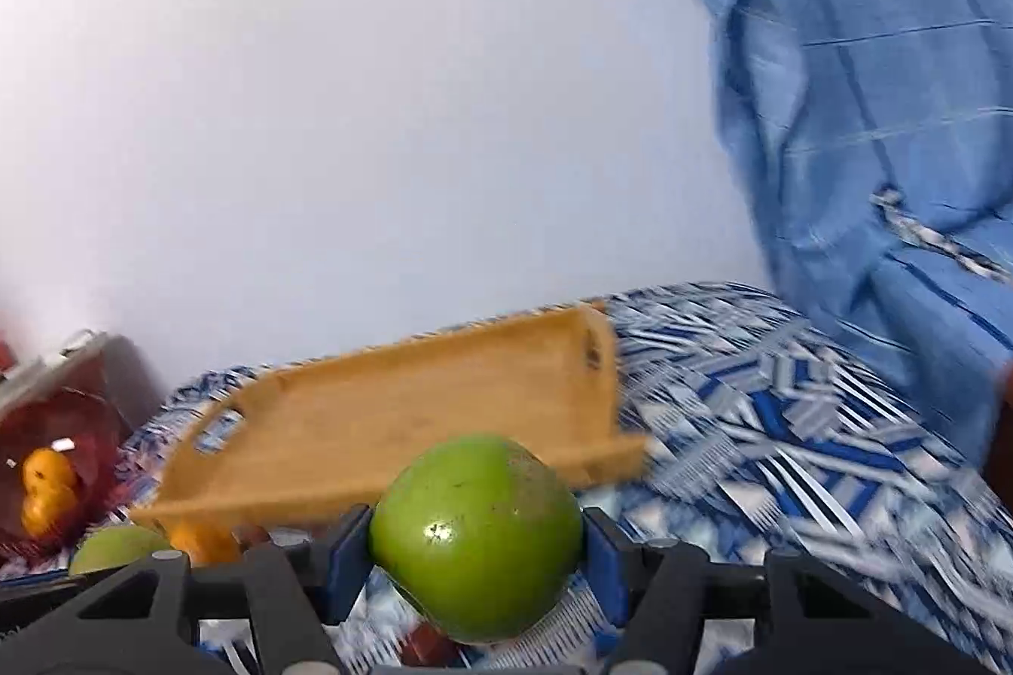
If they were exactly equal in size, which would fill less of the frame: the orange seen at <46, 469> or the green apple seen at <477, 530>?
The orange

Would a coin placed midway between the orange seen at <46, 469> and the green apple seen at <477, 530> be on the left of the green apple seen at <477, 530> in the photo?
Yes

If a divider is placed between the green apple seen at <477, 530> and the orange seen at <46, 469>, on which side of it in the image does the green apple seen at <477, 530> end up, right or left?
Right

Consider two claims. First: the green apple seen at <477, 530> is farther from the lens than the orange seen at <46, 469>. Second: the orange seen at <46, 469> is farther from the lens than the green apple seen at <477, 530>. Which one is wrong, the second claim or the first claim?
The first claim

